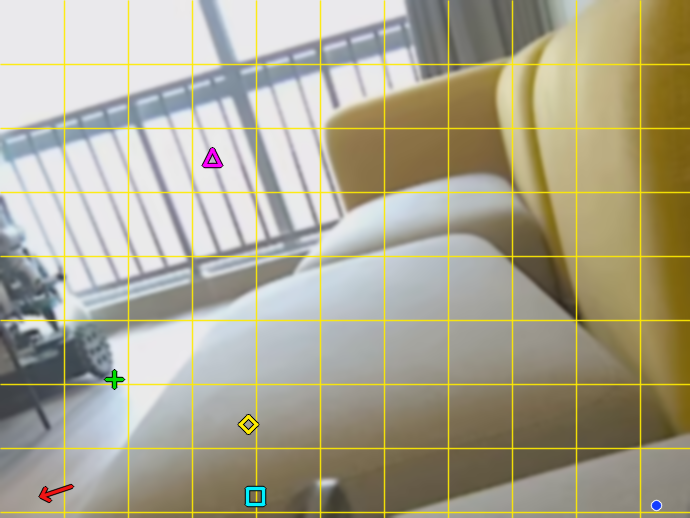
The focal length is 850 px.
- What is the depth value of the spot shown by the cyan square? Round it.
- It's 75 cm away.
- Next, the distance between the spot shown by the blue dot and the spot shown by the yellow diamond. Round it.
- My estimate is 52 cm.
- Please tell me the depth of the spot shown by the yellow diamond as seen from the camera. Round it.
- Estimated at 86 cm.
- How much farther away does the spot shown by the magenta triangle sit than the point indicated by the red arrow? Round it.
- Roughly 167 cm.
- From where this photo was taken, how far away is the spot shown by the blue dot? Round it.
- That's 41 cm.
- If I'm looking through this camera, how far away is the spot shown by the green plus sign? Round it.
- It's 287 cm away.
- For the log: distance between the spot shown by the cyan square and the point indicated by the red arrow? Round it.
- roughly 141 cm
